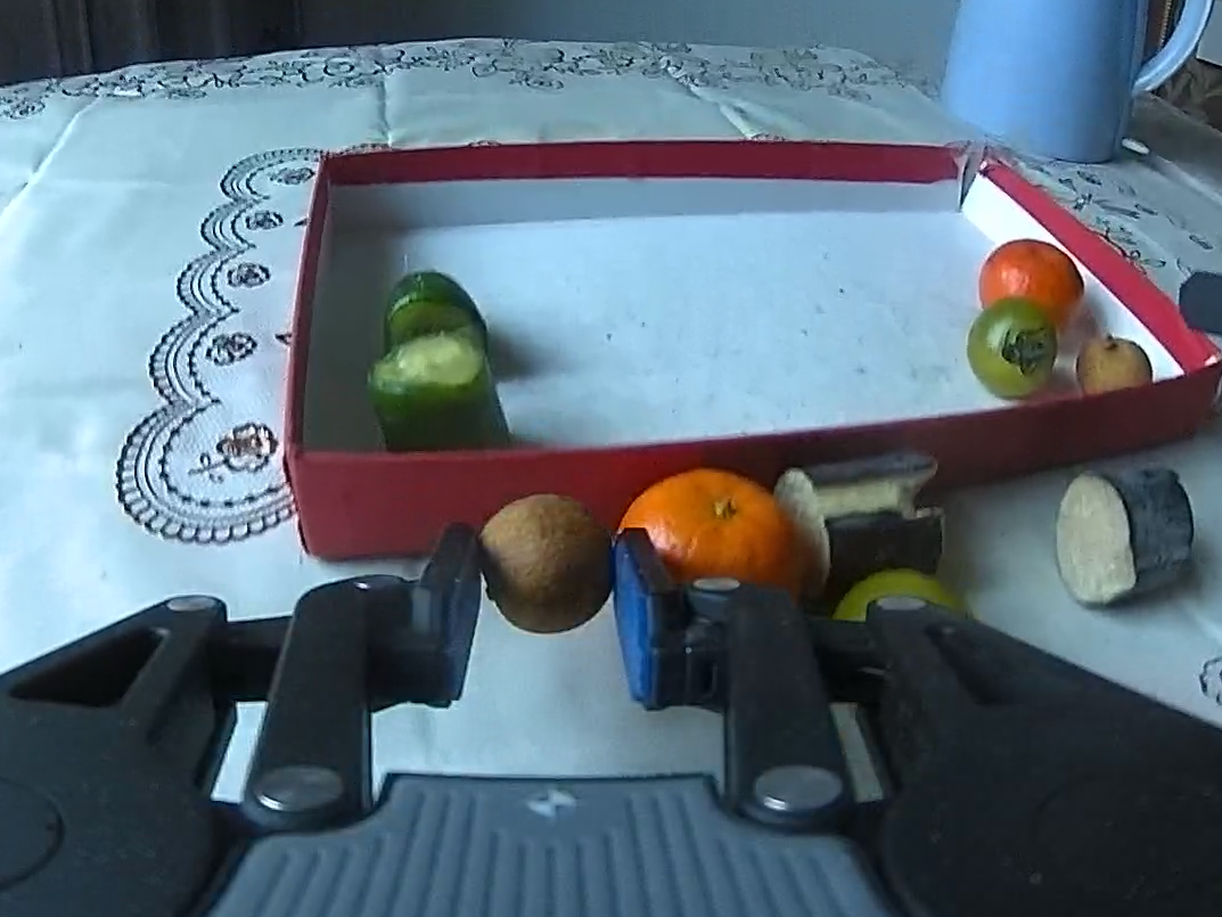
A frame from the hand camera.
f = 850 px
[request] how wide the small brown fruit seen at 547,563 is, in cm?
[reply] ~2 cm
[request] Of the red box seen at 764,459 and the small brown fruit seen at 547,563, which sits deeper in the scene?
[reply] the red box
